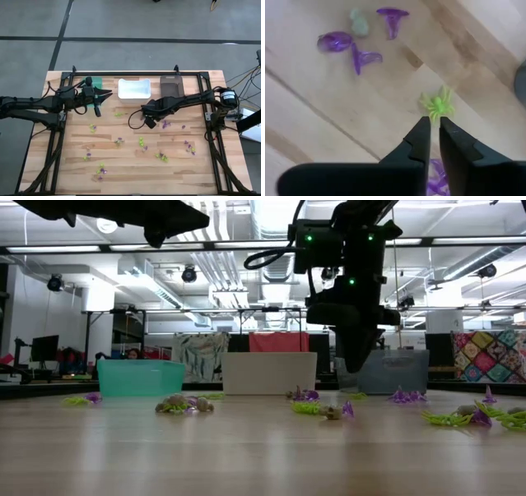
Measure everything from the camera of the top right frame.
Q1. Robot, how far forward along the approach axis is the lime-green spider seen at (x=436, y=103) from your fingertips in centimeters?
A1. 4.4

